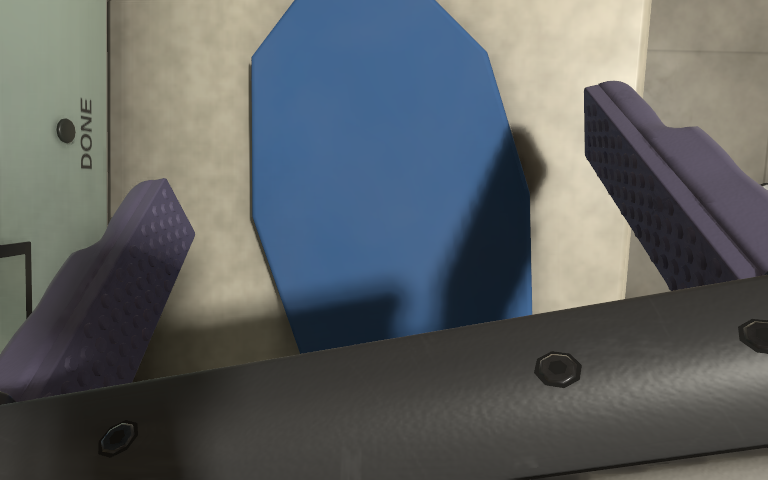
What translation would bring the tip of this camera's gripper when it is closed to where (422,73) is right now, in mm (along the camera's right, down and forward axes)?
(15, -31, 21)

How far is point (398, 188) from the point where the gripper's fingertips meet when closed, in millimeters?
26

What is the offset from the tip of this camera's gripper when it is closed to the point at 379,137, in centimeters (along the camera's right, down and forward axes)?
(0.1, -1.2, 2.4)

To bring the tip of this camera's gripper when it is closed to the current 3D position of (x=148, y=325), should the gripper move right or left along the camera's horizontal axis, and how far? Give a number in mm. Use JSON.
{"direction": "left", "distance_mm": 52}

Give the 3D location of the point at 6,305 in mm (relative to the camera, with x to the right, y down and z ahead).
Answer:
(-94, 16, 139)

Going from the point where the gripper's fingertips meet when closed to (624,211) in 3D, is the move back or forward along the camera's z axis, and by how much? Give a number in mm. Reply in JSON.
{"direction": "back", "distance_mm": 28}

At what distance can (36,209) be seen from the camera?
150 mm

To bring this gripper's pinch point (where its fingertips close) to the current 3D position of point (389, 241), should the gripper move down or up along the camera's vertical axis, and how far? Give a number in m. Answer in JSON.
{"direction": "down", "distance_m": 0.020}

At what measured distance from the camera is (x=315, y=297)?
0.599ft

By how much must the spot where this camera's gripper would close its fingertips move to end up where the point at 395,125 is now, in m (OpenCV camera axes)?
(0.006, -0.016, 0.023)

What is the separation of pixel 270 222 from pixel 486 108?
7.7 centimetres

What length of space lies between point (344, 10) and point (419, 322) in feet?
0.330

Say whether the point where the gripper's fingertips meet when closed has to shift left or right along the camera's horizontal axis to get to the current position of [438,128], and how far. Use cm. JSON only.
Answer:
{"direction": "right", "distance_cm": 2.0}

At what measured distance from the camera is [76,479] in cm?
6.2

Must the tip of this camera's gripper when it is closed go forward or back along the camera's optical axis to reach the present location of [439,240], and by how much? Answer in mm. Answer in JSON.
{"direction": "forward", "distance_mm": 25}

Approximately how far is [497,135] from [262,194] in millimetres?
77

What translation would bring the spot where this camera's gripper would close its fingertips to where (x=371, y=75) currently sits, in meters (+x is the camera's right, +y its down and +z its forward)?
(-0.001, -0.031, 0.023)

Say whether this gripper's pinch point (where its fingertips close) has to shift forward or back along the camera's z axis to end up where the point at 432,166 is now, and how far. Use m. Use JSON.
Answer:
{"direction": "forward", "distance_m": 0.023}

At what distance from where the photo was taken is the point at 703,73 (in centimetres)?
97.1

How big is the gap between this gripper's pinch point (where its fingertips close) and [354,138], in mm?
29
